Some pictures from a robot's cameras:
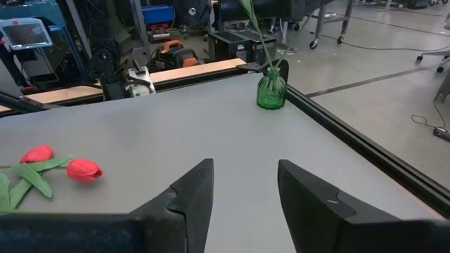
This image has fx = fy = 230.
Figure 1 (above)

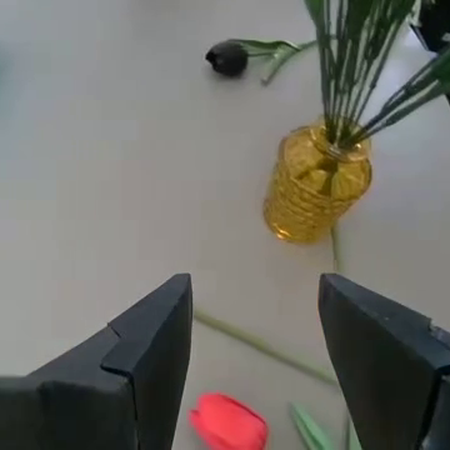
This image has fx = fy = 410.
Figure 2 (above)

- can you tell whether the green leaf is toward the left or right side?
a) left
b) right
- b
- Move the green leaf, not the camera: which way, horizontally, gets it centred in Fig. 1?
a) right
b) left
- a
